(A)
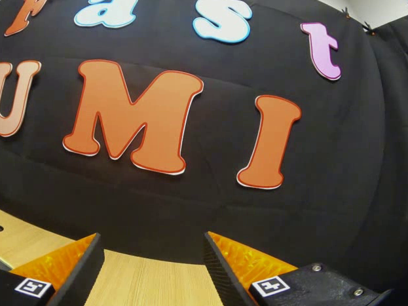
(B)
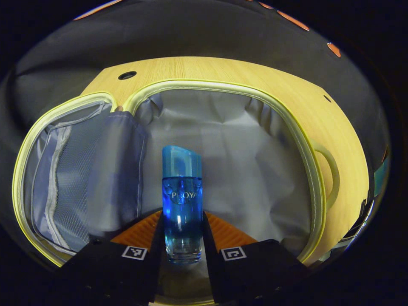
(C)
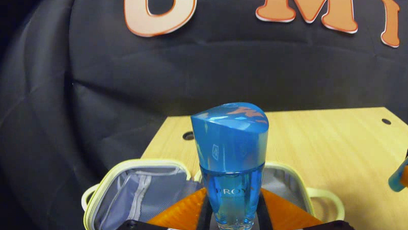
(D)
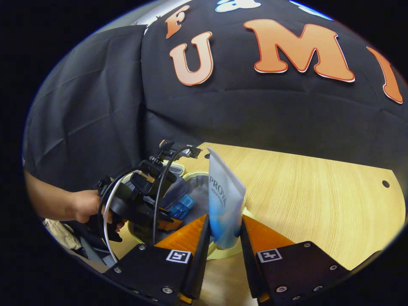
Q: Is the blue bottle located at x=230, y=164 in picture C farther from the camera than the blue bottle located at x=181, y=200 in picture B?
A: No
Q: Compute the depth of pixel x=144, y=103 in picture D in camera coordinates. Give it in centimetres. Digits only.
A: 82.9
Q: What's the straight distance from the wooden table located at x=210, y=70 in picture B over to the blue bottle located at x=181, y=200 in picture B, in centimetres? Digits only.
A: 39.1
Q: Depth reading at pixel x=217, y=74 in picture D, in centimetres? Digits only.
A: 47.2
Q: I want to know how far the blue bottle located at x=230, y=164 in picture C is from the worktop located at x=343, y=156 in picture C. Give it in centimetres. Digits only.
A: 47.3
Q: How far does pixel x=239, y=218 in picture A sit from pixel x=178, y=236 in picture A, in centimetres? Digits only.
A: 19.3
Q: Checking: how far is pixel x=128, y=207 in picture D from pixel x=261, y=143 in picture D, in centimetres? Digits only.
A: 58.0
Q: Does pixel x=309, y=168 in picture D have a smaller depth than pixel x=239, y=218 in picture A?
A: Yes
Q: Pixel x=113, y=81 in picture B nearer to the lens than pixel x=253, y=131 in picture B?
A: No
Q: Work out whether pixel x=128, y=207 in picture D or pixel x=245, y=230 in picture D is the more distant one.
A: pixel x=128, y=207 in picture D
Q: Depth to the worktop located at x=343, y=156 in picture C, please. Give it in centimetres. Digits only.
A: 33.2
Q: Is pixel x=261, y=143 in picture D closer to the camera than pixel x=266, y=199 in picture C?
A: No
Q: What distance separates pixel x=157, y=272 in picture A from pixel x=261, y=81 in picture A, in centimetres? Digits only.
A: 73.6
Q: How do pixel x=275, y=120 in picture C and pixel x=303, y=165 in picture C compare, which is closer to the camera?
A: pixel x=303, y=165 in picture C
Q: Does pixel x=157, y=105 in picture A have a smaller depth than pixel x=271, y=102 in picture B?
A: No
